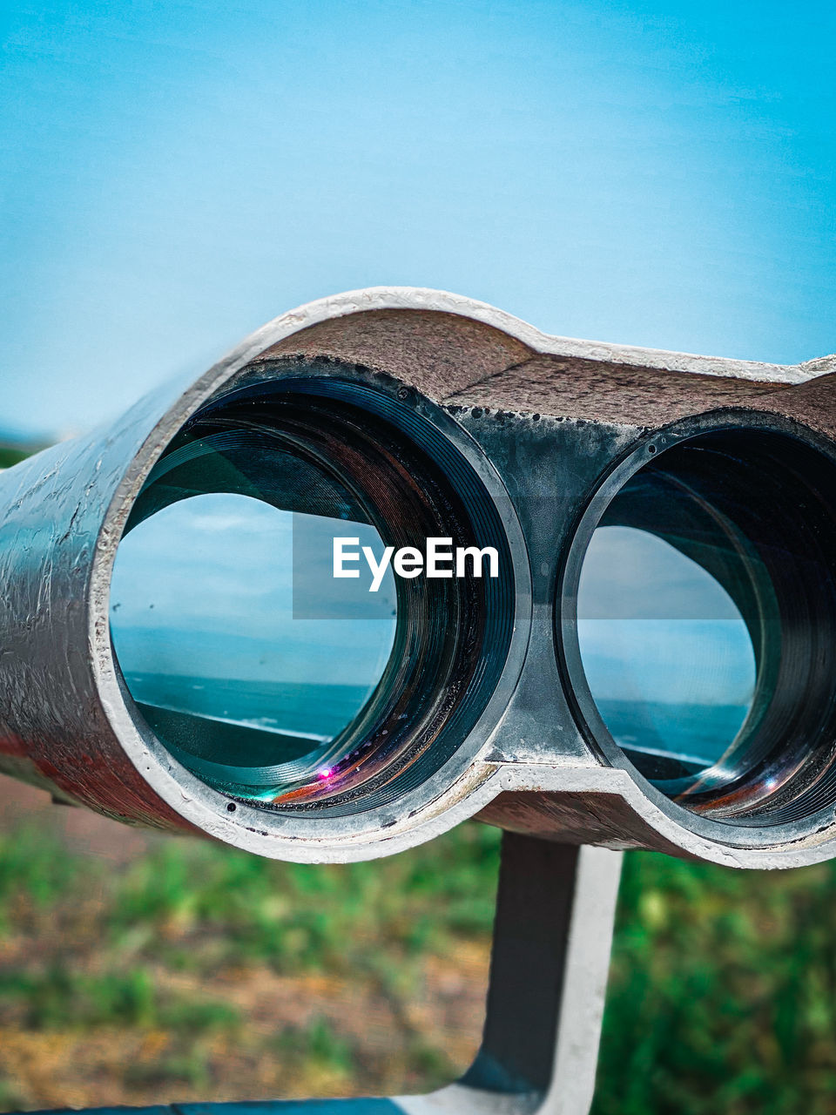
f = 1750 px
Camera-to-circular metal rim at [255, 817] range? (in mm)
Answer: 391
Judging by the image, how wide do you think the circular metal rim at [255, 817] is? (in mm)
Answer: 110
